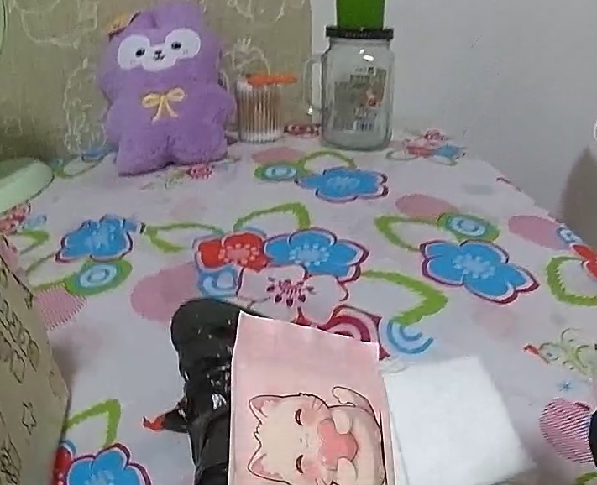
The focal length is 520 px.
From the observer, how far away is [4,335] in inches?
6.77

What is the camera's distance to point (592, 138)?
0.780 m

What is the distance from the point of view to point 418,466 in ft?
0.577

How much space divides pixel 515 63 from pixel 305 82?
0.316m

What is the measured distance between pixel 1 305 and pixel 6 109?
547 mm

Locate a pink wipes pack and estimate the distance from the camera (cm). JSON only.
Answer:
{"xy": [311, 480], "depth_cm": 10.3}

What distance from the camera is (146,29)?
55.2cm

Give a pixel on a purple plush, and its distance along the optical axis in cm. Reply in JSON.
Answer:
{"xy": [160, 86], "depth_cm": 52.1}

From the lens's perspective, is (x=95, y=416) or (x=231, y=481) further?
(x=95, y=416)

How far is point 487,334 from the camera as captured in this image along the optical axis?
0.276 meters

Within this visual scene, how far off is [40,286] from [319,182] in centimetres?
26.1

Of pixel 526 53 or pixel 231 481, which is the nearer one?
pixel 231 481

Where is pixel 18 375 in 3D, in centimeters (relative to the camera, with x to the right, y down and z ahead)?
(-11.0, 4.5, 17.6)

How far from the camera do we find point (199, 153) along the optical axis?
54.0cm

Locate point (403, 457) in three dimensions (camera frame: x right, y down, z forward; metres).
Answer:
(0.040, 0.079, 0.178)

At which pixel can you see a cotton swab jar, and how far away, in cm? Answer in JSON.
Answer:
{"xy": [261, 106], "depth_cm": 59.3}

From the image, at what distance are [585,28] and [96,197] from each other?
2.417 ft

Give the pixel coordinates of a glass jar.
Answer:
(358, 77)

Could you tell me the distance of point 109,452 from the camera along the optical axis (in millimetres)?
206

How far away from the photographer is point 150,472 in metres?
0.196

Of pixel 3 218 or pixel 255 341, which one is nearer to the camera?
pixel 255 341
